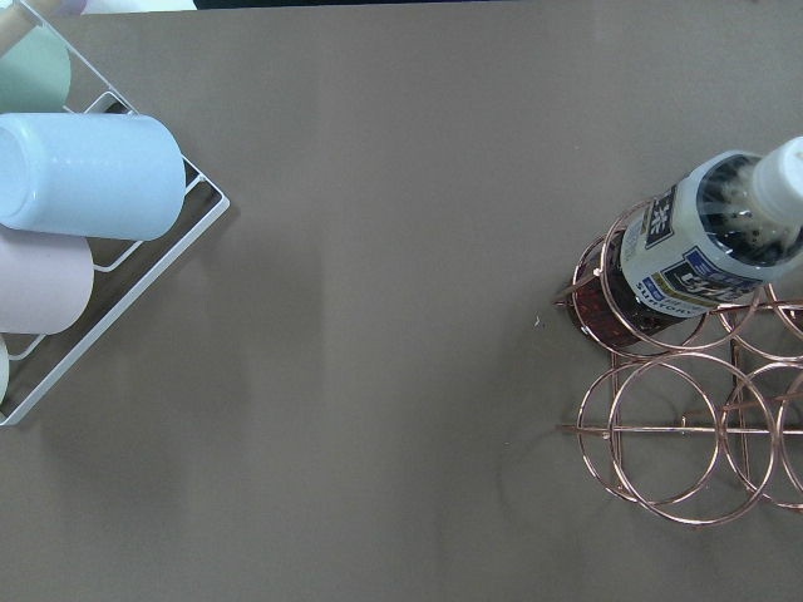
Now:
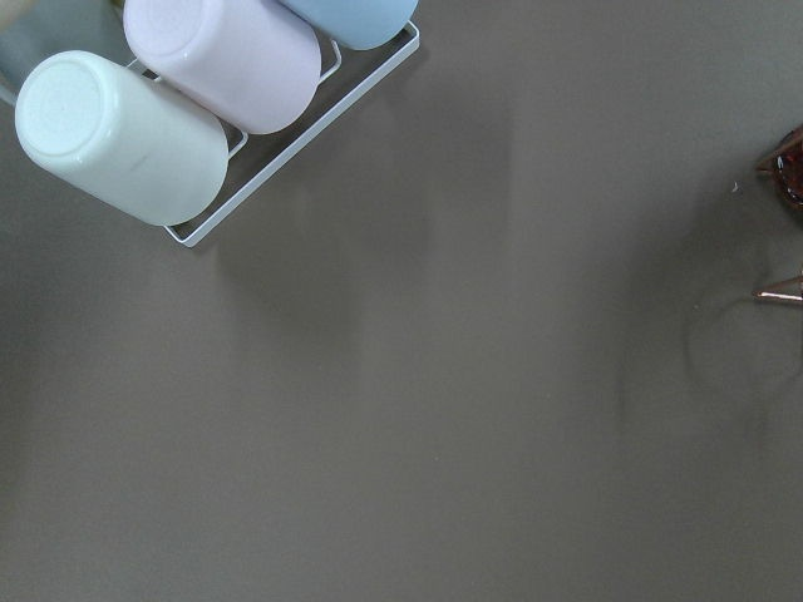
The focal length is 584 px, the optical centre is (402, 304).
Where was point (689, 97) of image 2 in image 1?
[489, 234]
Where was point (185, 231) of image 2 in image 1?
[7, 409]
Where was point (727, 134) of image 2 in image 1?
[526, 269]
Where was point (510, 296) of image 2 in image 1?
[327, 448]
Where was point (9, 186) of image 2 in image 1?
out of view
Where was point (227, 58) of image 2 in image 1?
out of view
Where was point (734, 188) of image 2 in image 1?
[536, 322]
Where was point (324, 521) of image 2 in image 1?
out of view
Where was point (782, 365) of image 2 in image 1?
[591, 494]
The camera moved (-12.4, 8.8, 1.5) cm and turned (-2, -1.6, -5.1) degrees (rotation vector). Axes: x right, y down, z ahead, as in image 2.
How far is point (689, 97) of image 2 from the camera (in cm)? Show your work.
Match in image 1: (489, 234)
Lens distortion: small
Corrected for the turn = (489, 234) rotated by (2, 1.6, 5.1) degrees = (513, 222)
Shift in x = 513 - 689 = -176 px
Pixels from centre = 513 - 402 = 111 px
Depth = (focal length × move right - pixels from centre × move ahead) / shift = (584 × (-12.4) - 111 × 1.5) / (-176) = (-7241.6 - 166.5) / (-176) = -7408.1 / (-176) = 42.1 cm
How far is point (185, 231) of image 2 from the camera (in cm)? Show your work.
Match in image 1: (7, 409)
Lens distortion: small
Corrected for the turn = (7, 409) rotated by (2, 1.6, 5.1) degrees = (25, 352)
Shift in x = 25 - 185 = -160 px
Pixels from centre = 25 - 402 = -377 px
Depth = (focal length × move right - pixels from centre × move ahead) / shift = (584 × (-12.4) - (-377) × 1.5) / (-160) = (-7241.6 - (-565.5)) / (-160) = -6676.1 / (-160) = 41.7 cm
